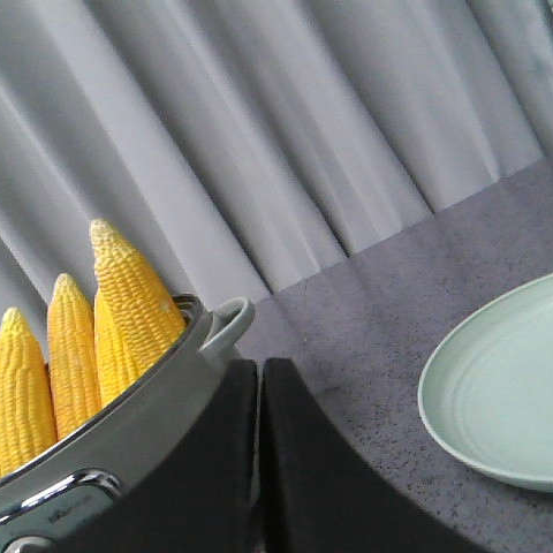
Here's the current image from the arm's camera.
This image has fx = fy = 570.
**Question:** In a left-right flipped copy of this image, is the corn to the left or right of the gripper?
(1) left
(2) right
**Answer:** (2) right

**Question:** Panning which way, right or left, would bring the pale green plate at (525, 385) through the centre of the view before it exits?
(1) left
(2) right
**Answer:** (2) right

